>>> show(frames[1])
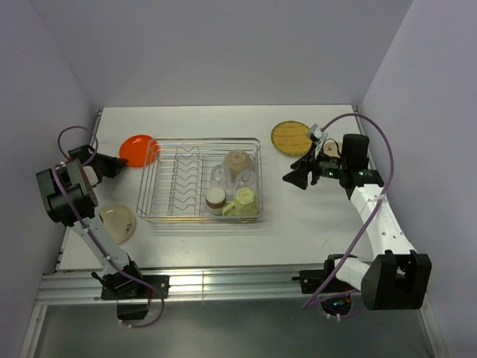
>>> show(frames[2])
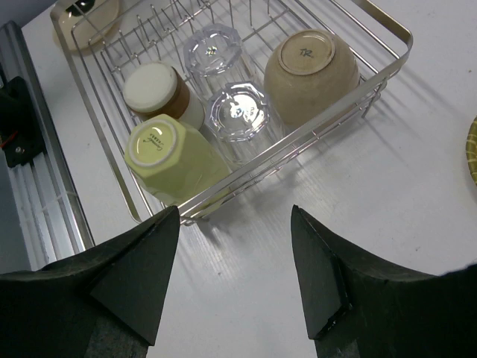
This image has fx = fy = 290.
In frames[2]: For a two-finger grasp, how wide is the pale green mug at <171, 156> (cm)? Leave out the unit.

7.2

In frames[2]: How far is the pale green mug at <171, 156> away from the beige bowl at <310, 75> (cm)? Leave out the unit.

16.4

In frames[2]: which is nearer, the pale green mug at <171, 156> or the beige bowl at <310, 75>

pale green mug

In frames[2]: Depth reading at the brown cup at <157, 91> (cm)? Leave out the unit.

31.6

